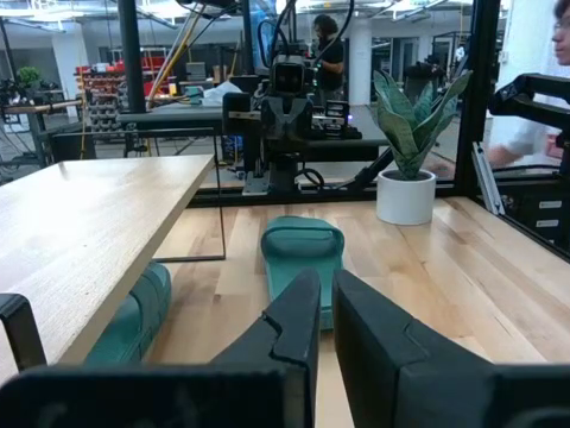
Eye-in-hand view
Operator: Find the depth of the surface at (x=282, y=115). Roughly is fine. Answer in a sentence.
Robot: The surface at (x=282, y=115) sits about 72 centimetres away.
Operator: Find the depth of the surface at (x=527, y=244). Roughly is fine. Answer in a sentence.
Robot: The surface at (x=527, y=244) sits about 60 centimetres away.
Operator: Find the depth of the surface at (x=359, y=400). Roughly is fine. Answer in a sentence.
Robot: The surface at (x=359, y=400) sits about 8 centimetres away.
